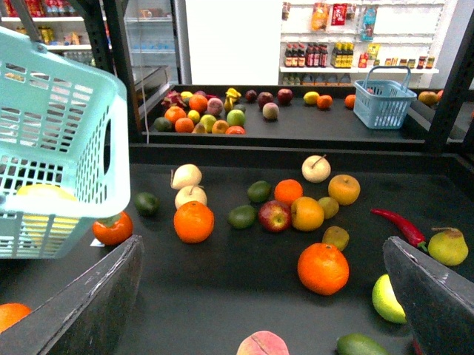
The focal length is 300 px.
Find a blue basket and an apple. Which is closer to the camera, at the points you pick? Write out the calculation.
Blue basket: pixel (63, 106), depth: about 50.2 cm
Apple: pixel (274, 212), depth: about 71.9 cm
Compare the depths: 50.2 < 71.9
Closer to the camera: blue basket
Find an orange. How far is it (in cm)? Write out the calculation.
Position in the image: (323, 266)
Opposite edges: (303, 284), (342, 254)
Size in the image = sqrt((342 - 303)^2 + (284 - 254)^2) = 49 px
Physical size: about 9.7 cm
Distance = focal length * physical size / size in the image = 300 * 9.7 / 49 = 59.4 cm
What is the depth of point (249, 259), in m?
0.668
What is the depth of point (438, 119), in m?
0.993
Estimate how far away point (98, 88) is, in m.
0.477
